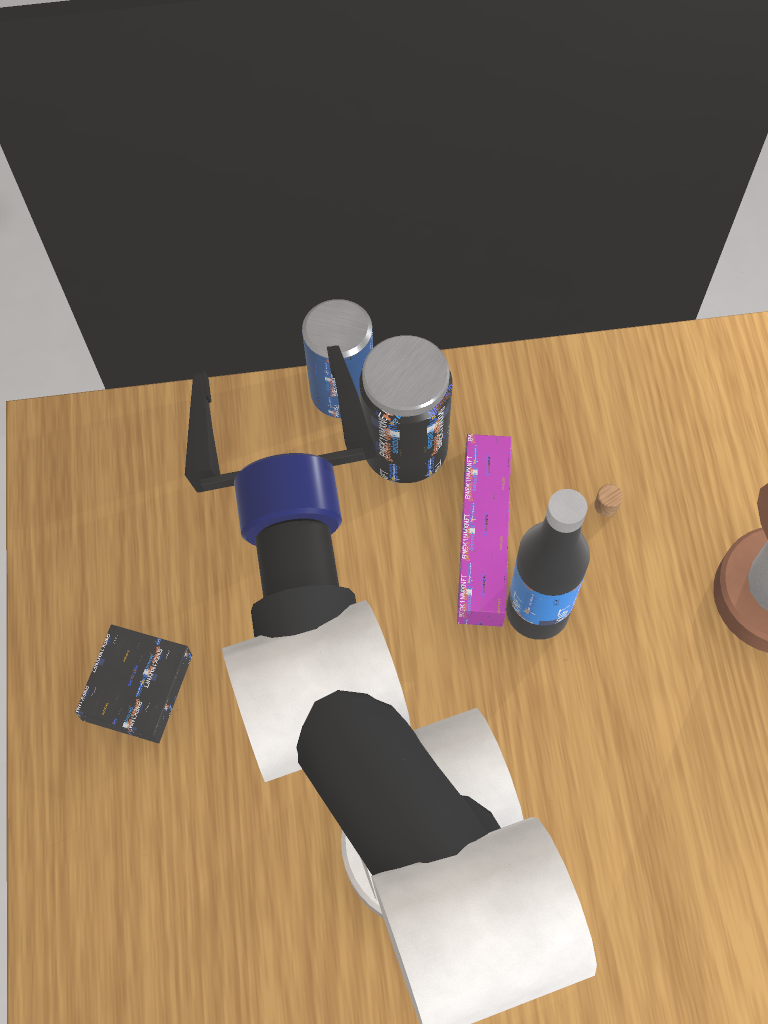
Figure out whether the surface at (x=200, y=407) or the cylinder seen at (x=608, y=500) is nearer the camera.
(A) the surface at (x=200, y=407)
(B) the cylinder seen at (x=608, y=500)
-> (A) the surface at (x=200, y=407)
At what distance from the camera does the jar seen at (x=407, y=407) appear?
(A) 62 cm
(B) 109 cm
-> (B) 109 cm
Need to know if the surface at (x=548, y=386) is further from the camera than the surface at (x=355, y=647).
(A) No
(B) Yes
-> (B) Yes
